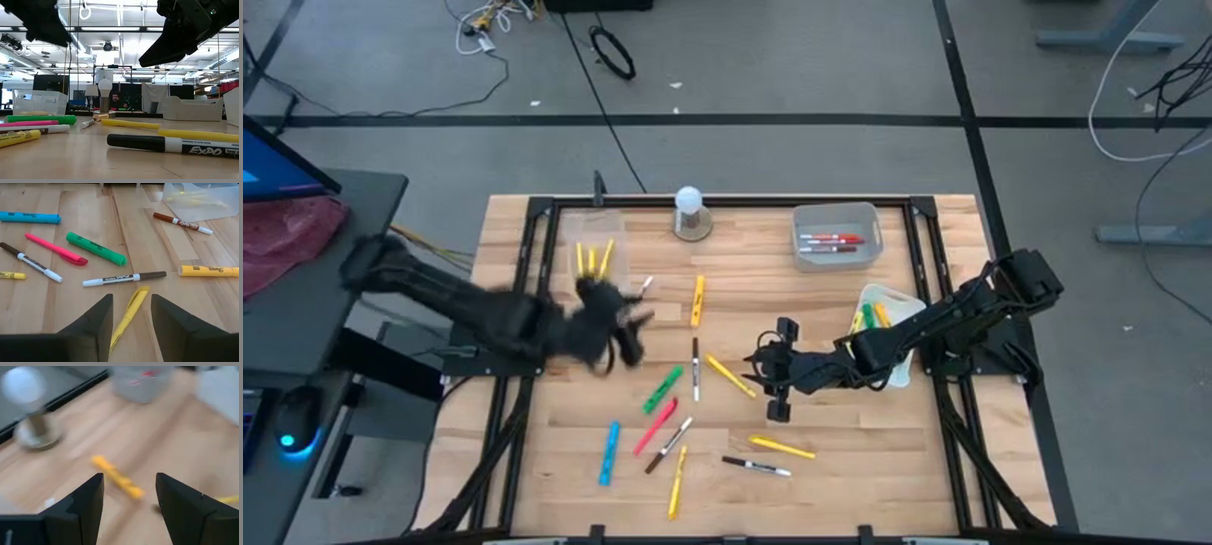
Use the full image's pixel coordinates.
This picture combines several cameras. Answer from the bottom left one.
Input: How far to the side of the end effector does the yellow marker @ column 117, row 477 lie?
Output: 8 mm left
